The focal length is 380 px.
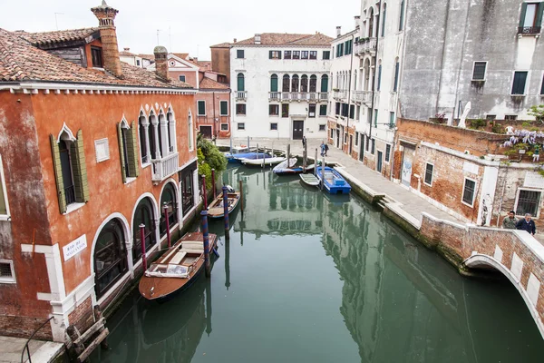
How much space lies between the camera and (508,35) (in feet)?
48.5

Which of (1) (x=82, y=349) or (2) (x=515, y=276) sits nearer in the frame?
(1) (x=82, y=349)

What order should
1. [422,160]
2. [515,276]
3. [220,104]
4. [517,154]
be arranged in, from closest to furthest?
1. [515,276]
2. [517,154]
3. [422,160]
4. [220,104]

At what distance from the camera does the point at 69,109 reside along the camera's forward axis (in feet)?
20.9

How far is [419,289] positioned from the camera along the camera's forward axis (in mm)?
10094

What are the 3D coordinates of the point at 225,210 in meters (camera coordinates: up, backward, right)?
(-0.99, -12.86, -1.57)

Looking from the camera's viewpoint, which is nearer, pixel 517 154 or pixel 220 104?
pixel 517 154

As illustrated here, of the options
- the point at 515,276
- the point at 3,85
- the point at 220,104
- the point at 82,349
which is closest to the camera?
the point at 3,85

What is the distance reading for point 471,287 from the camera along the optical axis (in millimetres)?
9773

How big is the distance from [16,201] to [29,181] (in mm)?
421

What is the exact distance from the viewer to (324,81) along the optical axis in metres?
29.8

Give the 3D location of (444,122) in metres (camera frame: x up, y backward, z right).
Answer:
(2.33, -15.07, 6.79)

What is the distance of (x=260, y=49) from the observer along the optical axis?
28.7m

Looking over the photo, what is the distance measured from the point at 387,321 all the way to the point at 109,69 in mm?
8647

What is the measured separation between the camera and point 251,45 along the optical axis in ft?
93.5

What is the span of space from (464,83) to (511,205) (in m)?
6.76

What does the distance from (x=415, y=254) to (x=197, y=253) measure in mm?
6656

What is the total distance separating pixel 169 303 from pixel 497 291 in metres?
8.05

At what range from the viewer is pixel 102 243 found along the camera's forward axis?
7.89 metres

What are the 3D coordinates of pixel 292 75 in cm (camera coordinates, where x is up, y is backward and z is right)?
(812, -2948, 157)

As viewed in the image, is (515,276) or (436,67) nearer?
(515,276)

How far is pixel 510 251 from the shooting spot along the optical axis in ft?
26.1

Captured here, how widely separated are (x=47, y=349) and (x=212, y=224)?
27.5 feet
